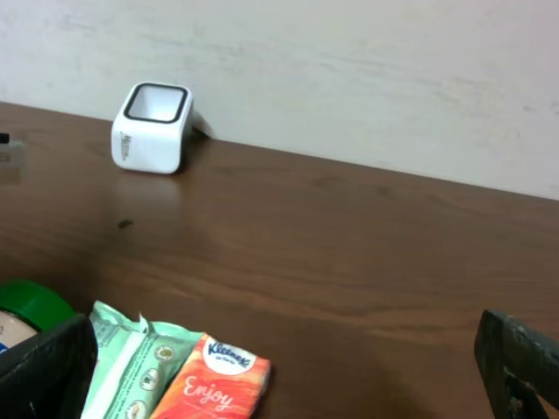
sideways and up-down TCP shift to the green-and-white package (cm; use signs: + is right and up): -8.5, -10.7
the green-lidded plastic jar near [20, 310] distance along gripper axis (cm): 10.4
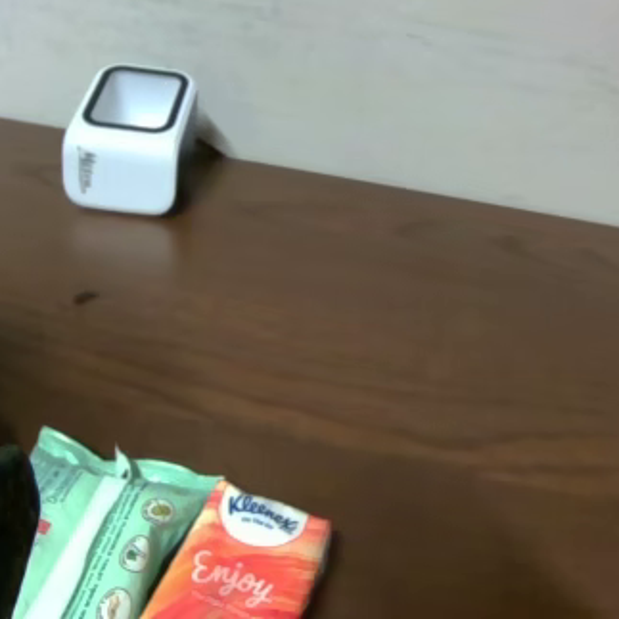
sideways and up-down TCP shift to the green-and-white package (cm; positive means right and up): -8.3, -10.7
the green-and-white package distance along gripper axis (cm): 10.4
